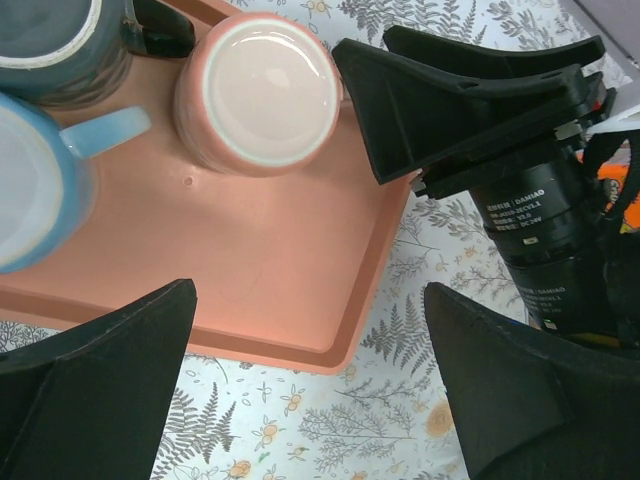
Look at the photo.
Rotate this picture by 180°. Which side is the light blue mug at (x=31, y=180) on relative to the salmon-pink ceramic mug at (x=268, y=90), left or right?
right
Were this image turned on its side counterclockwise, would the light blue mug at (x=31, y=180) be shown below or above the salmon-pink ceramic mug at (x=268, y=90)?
below
